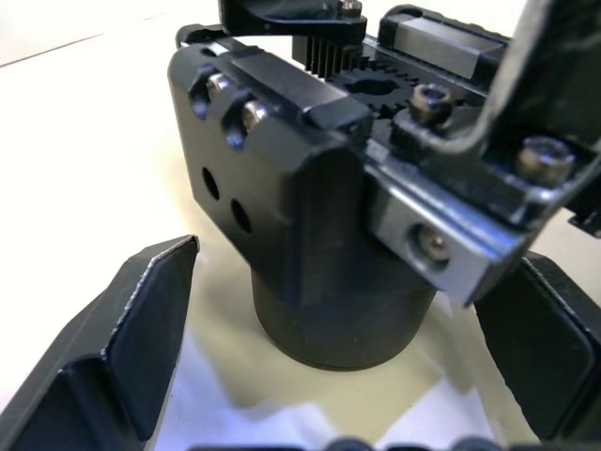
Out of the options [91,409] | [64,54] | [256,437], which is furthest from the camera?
[64,54]

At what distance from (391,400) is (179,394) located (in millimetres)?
50

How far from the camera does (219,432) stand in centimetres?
8.0

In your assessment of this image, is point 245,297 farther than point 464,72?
Yes

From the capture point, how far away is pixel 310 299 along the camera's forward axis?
61 mm

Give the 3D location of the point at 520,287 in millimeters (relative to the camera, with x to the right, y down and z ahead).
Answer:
(45, 13, 73)

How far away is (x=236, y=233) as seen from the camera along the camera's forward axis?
2.59 inches

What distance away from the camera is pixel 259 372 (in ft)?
0.29

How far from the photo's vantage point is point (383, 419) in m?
0.08

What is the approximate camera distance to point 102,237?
114mm

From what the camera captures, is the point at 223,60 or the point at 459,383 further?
the point at 459,383

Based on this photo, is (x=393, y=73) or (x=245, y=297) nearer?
(x=393, y=73)

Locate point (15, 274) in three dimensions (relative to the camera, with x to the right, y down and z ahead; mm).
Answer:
(-82, 14, 104)

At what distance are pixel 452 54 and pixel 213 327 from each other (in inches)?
3.26

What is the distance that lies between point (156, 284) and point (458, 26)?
76 millimetres

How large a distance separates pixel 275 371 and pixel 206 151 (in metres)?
0.06

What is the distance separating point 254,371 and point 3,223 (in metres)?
0.10

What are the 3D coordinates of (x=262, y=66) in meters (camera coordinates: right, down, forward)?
(-0.006, -0.026, 0.061)

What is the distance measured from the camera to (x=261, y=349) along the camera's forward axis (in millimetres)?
94

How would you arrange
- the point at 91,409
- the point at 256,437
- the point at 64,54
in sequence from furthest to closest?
1. the point at 64,54
2. the point at 256,437
3. the point at 91,409

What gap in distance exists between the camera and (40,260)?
0.11m

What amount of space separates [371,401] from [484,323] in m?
0.03

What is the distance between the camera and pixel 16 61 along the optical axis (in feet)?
0.64
